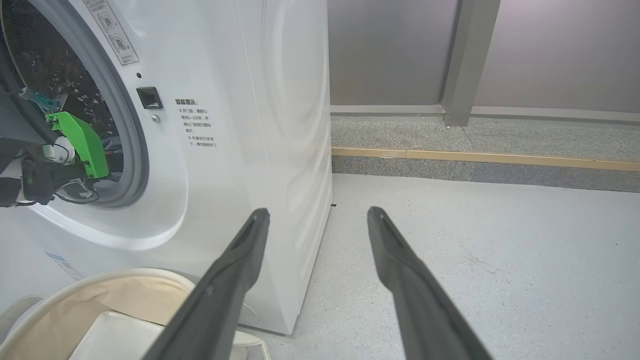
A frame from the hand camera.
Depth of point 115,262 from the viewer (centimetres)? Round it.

45 cm

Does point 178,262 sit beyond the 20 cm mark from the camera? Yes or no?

Yes

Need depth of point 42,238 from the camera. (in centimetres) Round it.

49 cm

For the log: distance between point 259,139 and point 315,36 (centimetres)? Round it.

29 cm

